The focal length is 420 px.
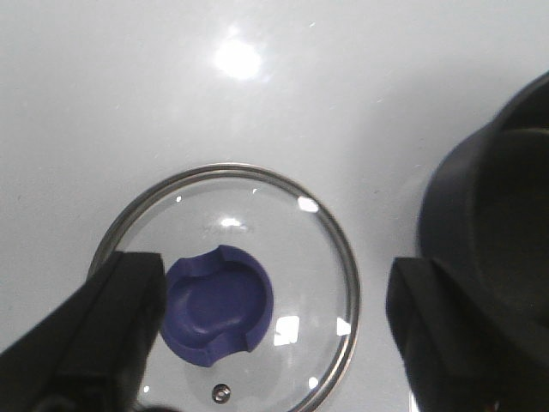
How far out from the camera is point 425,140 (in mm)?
295

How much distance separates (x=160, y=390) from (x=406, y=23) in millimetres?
301

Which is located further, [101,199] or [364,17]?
[364,17]

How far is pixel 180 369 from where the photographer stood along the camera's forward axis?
0.265 meters

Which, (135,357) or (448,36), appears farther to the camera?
(448,36)

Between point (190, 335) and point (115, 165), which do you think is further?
point (115, 165)

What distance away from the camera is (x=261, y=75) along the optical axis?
0.305m

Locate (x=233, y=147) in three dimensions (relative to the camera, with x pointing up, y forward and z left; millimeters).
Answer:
(28, 295, 29)

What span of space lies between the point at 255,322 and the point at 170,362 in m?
0.083

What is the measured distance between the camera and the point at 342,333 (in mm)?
269

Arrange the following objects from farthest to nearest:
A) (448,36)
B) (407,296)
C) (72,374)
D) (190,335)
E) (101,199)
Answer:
(448,36) → (101,199) → (190,335) → (407,296) → (72,374)

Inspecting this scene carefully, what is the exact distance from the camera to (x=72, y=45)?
0.308 m

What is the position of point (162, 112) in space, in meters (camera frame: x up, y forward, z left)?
(0.053, 0.299, 0.080)

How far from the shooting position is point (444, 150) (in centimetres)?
29.4

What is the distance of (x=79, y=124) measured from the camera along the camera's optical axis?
0.297m

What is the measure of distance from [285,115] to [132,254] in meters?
0.212

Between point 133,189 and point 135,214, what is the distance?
18mm

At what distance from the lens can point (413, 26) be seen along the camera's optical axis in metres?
0.311

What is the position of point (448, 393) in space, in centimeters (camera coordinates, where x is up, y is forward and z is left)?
(-3.6, 7.3, -3.0)

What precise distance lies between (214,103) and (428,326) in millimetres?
246

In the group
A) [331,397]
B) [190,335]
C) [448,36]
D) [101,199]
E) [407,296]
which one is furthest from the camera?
[448,36]

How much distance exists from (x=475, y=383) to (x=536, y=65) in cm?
30.0

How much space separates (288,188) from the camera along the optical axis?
0.945ft
